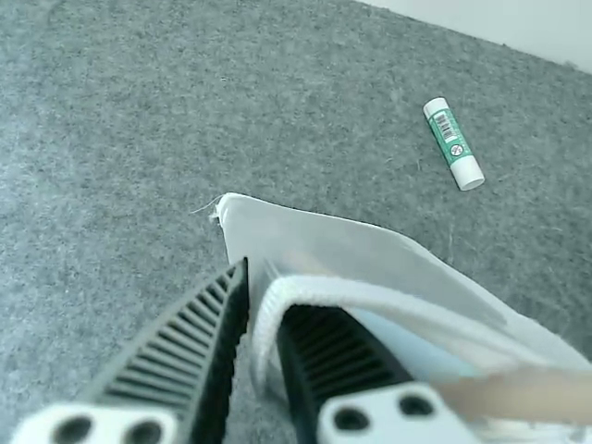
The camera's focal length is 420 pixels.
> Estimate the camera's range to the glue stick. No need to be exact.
38 centimeters
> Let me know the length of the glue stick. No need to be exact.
10 centimeters
